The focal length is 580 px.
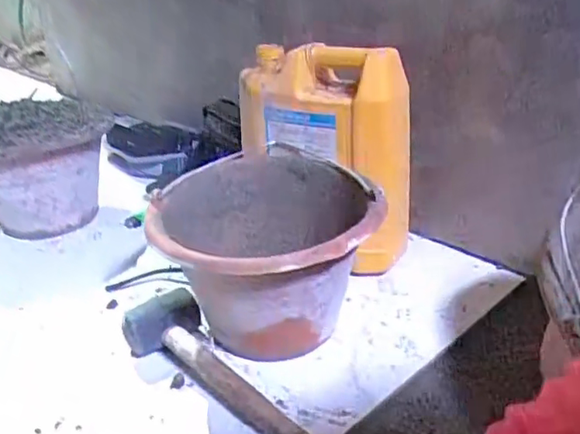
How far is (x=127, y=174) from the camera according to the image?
1180 mm

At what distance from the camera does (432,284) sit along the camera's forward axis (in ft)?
2.54

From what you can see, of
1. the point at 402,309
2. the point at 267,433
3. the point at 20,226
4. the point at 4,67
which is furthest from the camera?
the point at 4,67

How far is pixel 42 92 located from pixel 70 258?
3.794ft

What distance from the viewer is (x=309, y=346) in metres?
0.66

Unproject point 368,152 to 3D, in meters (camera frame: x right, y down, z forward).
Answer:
(0.105, -0.086, 0.777)

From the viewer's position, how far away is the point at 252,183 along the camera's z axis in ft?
2.45

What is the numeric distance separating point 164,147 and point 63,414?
0.71 m

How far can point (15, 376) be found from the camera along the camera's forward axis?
2.105ft

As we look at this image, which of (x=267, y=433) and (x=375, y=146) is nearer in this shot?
(x=267, y=433)

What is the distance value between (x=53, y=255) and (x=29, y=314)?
0.15 m

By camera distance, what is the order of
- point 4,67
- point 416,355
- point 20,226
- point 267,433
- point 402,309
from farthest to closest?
1. point 4,67
2. point 20,226
3. point 402,309
4. point 416,355
5. point 267,433

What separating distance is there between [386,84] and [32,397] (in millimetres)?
581

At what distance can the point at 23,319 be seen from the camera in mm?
731

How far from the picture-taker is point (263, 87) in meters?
0.76

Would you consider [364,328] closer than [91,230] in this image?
Yes

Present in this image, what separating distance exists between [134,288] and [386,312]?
334 millimetres

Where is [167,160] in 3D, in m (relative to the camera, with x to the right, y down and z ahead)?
(-0.228, -0.106, 1.086)

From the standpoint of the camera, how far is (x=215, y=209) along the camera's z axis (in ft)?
2.36

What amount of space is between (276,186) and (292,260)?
0.790 ft

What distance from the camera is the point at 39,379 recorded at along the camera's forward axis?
0.64 m

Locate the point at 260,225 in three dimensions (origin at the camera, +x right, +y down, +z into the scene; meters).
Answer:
(-0.038, 0.011, 0.754)
